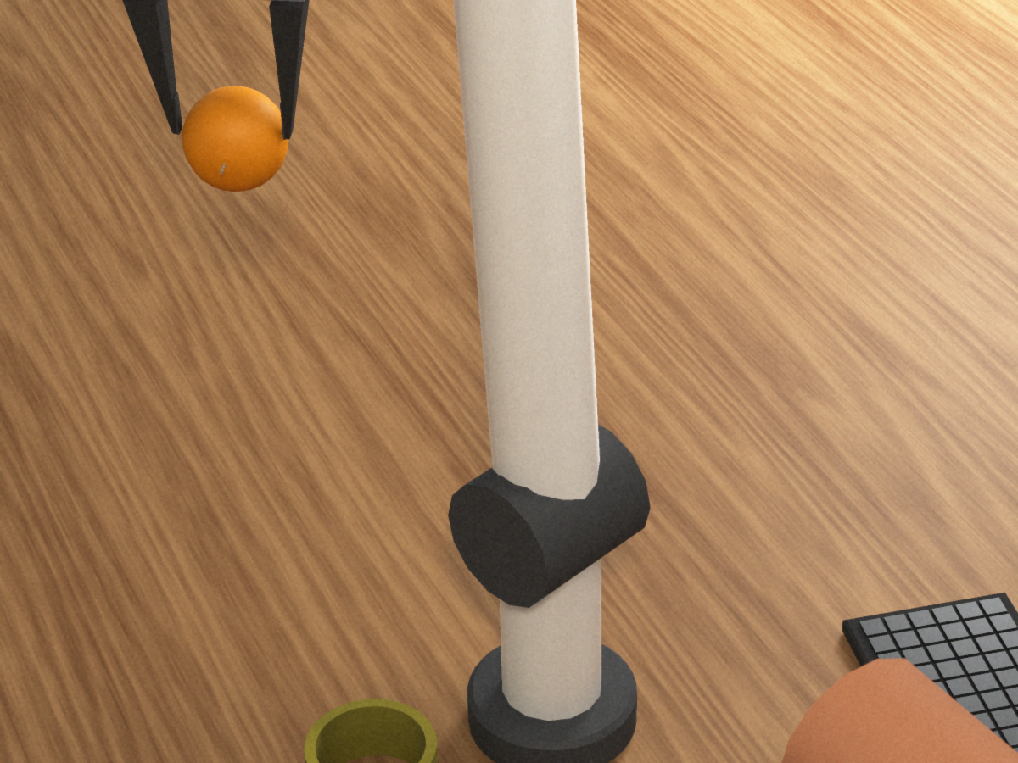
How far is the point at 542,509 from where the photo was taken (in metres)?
1.484

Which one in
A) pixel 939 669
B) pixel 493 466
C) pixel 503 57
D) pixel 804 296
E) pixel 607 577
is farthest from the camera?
pixel 804 296

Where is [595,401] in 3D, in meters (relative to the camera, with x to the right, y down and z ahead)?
(0.056, 0.013, 1.487)

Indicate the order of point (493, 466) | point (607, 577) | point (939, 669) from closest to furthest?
point (493, 466) → point (939, 669) → point (607, 577)

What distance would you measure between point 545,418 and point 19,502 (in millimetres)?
600

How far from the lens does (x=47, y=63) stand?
8.223 feet

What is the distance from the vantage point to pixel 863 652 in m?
1.686

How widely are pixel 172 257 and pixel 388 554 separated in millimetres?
500

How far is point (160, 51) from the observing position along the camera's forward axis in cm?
157.1

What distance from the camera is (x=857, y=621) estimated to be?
67.46 inches

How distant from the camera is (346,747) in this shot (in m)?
1.617

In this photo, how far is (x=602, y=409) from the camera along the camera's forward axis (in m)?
1.963

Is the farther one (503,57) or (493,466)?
(493,466)

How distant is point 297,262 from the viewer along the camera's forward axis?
216.4 centimetres

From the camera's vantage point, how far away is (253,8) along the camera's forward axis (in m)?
2.604

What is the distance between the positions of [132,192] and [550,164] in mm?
999

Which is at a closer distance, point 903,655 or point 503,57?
point 503,57

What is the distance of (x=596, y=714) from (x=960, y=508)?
404 millimetres

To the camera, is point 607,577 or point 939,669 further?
point 607,577

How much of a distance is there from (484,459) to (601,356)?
17.9cm

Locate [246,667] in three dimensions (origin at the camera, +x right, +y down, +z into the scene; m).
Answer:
(-0.196, 0.214, 1.708)

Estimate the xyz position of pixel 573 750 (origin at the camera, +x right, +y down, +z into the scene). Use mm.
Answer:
(44, 257, 1589)

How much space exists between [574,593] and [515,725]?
12.2cm
